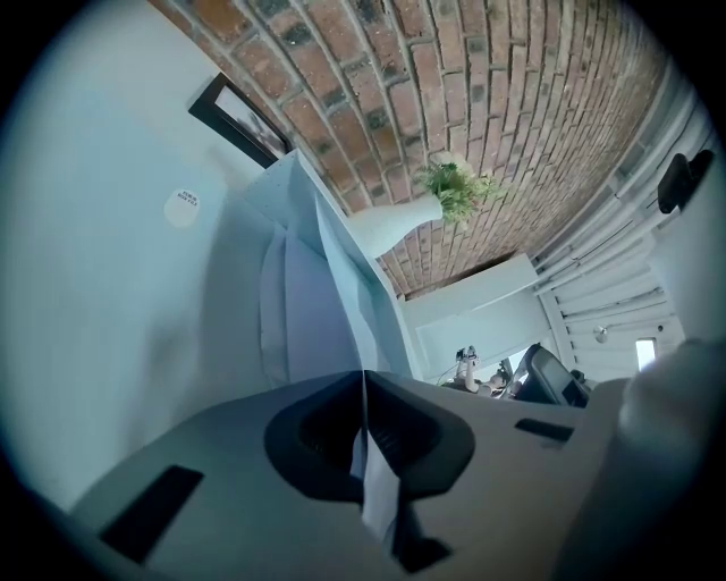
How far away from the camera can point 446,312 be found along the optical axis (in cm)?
136.3

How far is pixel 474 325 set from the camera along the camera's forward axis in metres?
1.634

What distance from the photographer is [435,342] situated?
1658mm

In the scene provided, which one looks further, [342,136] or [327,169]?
[327,169]

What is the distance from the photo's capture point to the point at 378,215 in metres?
0.308

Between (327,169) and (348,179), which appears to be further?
(348,179)

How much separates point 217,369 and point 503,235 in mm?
1344

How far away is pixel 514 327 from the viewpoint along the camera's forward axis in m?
1.509

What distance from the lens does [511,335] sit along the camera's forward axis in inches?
59.34

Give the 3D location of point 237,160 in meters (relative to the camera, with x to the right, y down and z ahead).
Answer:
(-0.114, -0.117, 0.117)

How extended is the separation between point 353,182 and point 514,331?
2.188 m

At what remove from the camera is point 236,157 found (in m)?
0.116

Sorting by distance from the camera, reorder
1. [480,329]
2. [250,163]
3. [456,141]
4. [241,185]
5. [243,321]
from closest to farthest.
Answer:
1. [243,321]
2. [241,185]
3. [250,163]
4. [456,141]
5. [480,329]

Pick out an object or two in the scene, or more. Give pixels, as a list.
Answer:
- thin paper (342, 272)

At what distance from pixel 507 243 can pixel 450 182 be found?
123.3 cm

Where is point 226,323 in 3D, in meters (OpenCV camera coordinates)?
(-0.069, 0.019, 0.074)

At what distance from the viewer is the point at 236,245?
0.315 feet

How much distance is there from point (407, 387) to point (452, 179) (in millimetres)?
339
